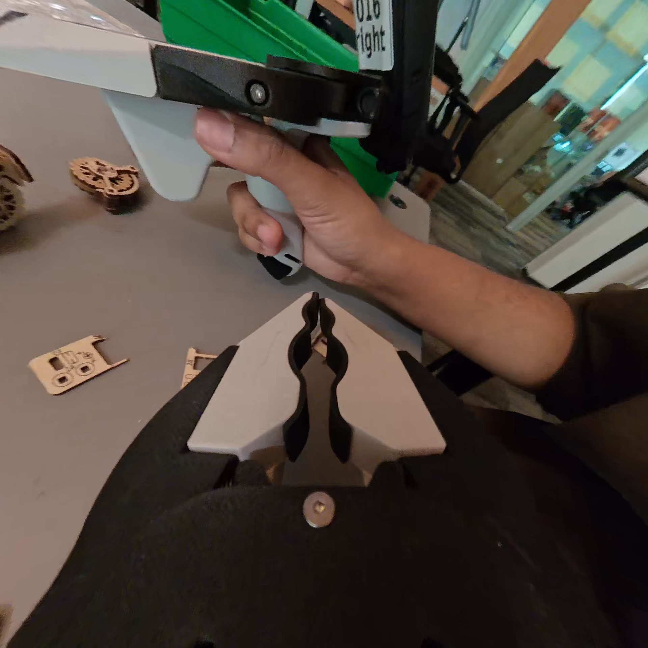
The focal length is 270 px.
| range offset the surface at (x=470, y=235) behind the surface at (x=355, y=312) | 245 cm |
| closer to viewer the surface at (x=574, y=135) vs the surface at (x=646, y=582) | the surface at (x=646, y=582) |
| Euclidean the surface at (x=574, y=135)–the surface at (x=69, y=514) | 554 cm |
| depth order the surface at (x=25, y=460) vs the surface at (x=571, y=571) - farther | the surface at (x=571, y=571) |
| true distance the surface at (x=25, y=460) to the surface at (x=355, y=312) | 22 cm |
